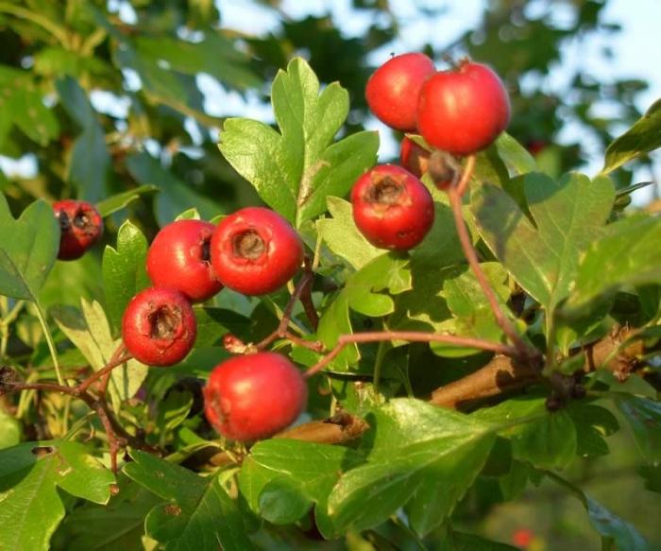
- Whats the length of the twig at [411, 338]
- 2 cm.
- What's the grasp width for the ripe hawthorn fruit at [254, 396]?
- 1 cm.
- Find the true width of the green leaf at [299, 146].
- 2 cm.
- distance from the twig at [411, 338] to the ripe hawthorn fruit at [254, 396]?
- 2 cm.
